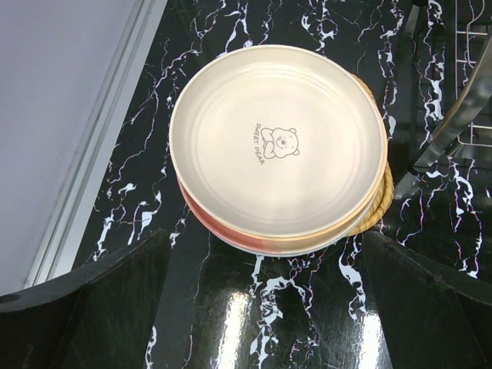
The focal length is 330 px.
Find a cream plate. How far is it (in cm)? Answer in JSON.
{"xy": [277, 149], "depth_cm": 32.1}
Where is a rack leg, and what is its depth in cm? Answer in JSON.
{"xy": [476, 85], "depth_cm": 24.8}
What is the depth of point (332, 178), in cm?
30.9
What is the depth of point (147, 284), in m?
0.121
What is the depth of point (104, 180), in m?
0.415
